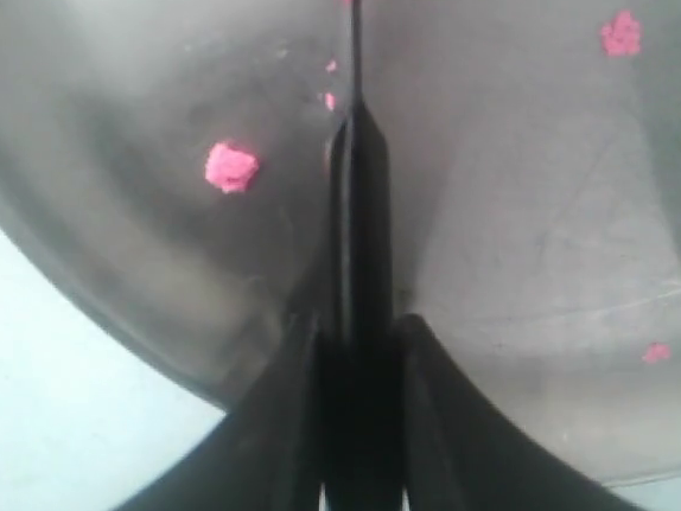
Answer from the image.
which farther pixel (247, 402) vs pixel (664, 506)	Pixel (664, 506).
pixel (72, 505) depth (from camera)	6in.
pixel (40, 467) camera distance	6in.
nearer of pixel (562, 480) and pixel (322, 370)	Pixel (562, 480).
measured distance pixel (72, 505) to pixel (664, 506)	6in.
